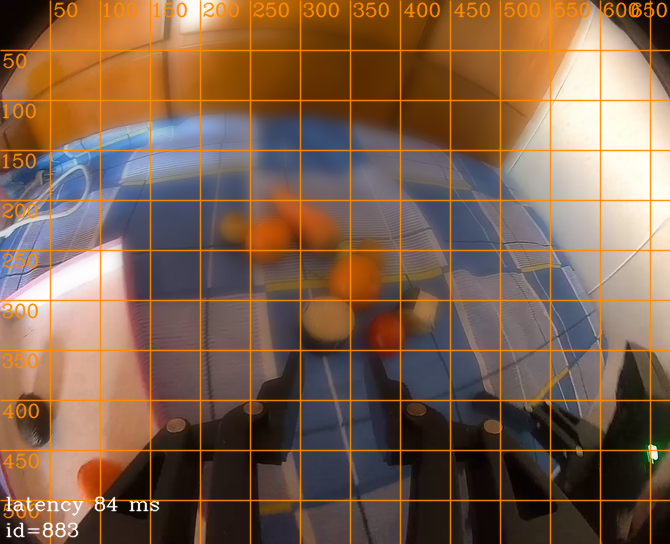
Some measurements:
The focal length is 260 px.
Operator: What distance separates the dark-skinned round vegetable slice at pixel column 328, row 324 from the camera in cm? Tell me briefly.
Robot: Depth: 16.0 centimetres.
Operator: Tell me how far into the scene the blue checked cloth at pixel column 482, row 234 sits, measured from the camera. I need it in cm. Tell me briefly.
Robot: 30.1 centimetres or so.
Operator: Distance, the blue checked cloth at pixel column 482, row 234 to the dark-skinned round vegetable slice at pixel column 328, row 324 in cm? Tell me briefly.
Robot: About 26.7 centimetres apart.
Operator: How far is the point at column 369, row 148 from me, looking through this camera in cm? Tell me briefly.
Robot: About 33.0 centimetres.
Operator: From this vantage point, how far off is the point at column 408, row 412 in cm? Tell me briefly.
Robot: Approximately 7.5 centimetres.
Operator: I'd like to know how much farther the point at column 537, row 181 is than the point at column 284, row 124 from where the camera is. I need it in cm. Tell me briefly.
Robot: It's 14.4 centimetres farther away.
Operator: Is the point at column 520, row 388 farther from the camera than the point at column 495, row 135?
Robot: nope
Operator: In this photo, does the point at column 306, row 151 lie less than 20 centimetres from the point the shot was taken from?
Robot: nope
